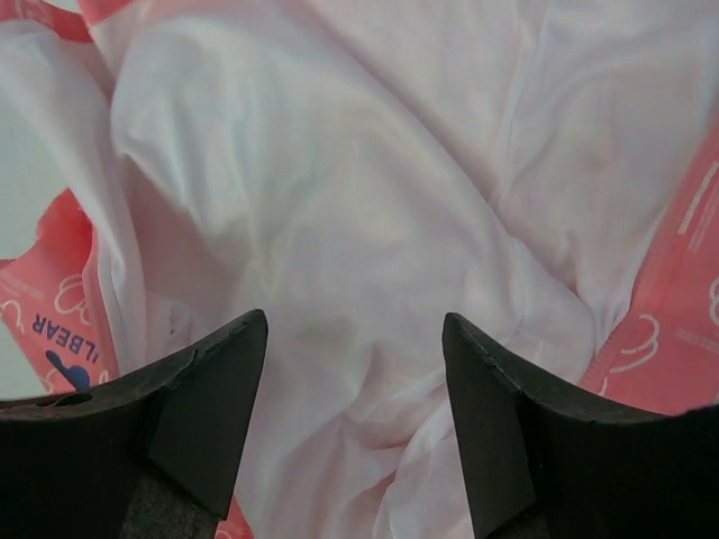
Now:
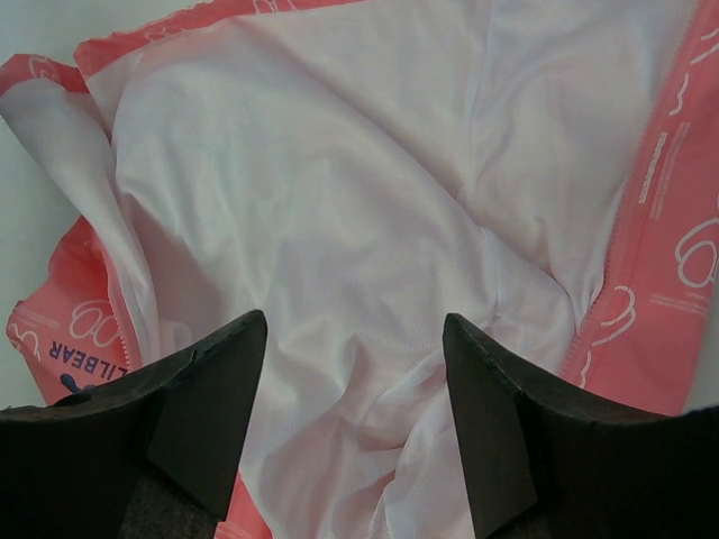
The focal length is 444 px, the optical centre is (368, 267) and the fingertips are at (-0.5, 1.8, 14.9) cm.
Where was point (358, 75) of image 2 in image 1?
[394, 57]
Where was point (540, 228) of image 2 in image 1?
[571, 245]
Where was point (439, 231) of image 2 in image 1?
[471, 237]
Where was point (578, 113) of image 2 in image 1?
[628, 128]
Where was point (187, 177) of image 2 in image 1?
[198, 144]
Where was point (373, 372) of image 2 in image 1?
[385, 374]
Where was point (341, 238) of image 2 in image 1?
[365, 230]
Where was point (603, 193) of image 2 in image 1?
[642, 217]
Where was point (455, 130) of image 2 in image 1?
[494, 130]
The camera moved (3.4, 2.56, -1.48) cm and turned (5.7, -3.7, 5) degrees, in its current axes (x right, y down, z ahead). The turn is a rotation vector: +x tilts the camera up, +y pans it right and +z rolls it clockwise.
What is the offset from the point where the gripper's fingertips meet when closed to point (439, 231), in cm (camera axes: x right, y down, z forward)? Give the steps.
Same point in image 1: (471, 237)
Lens distortion: small
Without the rotation = (471, 237) rotated by (-5.7, 3.7, -5) degrees = (500, 271)
Disparity in x = 500 - 439 = 61 px
Pixels from centre = 500 - 368 = 132 px
Depth = (focal length * move right - pixels from centre * move ahead) / disparity = (444 * 3.4 - 132 * (-1.48)) / 61 = (1509.6 - (-195.36)) / 61 = 1704.96 / 61 = 28.0 cm
Right of the camera = (x - centre x) * depth / focal length = (439 - 368) * 28.0 / 444 = 4.5 cm
Down from the camera = (y - centre y) * depth / focal length = (231 - 267) * 28.0 / 444 = -2.3 cm
Offset = (right, down, depth) - fingertips = (4.5, -2.3, 28.0) - (-0.5, 1.8, 14.9) = (5.0, -4.1, 13.1) cm
Would closing now pinch that exact spot? no
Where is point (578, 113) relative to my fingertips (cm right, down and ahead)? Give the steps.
Same point in image 1: (628, 128)
Lens distortion: small
Without the rotation = (628, 128) rotated by (-5.7, 3.7, -5) degrees = (648, 147)
Disparity in x = 648 - 578 = 70 px
Pixels from centre = 648 - 368 = 280 px
Depth = (focal length * move right - pixels from centre * move ahead) / disparity = (444 * 3.4 - 280 * (-1.48)) / 70 = (1509.6 - (-414.4)) / 70 = 1924 / 70 = 27.5 cm
Right of the camera: about 13.1 cm
Down from the camera: about -9.6 cm
Offset = (right, down, depth) - fingertips = (13.1, -9.6, 27.5) - (-0.5, 1.8, 14.9) = (13.6, -11.4, 12.6) cm
Would closing now pinch that exact spot? no
